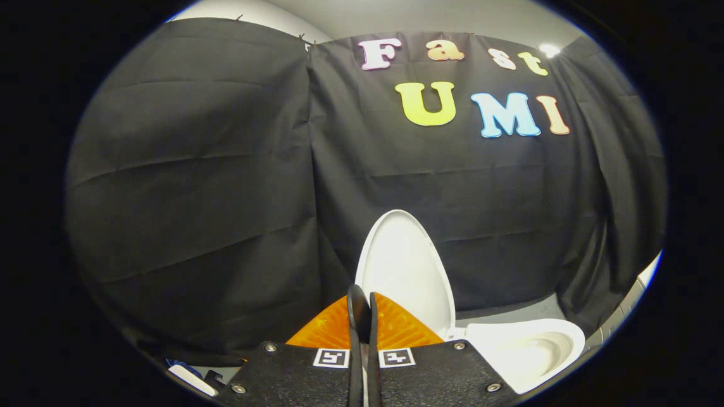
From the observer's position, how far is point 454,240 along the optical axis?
1001 millimetres

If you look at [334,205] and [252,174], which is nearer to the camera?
[252,174]

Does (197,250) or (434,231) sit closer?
(197,250)

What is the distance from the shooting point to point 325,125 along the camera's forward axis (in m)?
1.033

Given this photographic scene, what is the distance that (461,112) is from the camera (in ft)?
2.927

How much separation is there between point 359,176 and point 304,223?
387 mm

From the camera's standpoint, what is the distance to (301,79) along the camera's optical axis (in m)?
0.935

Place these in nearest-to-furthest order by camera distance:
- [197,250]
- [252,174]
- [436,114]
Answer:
1. [197,250]
2. [252,174]
3. [436,114]

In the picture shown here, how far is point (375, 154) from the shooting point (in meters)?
1.025

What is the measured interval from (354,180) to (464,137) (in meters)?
0.624

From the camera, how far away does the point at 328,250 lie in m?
1.112

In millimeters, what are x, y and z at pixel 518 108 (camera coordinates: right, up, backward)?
(858, 617, -788)

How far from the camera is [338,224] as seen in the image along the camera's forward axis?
3.555 ft

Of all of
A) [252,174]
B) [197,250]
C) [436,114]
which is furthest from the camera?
[436,114]

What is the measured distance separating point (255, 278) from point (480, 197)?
1.136m

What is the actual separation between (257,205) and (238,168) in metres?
0.193

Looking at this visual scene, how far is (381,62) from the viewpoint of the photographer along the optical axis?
0.948 metres

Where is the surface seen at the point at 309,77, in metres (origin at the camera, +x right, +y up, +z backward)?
(-0.318, 0.847, -0.979)

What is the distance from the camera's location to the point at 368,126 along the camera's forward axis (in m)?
1.004

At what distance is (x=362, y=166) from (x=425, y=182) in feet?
1.076

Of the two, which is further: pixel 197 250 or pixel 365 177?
pixel 365 177

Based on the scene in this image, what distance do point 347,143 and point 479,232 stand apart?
87.1 cm

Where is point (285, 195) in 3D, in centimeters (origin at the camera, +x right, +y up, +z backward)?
(-35.1, 4.5, -91.1)
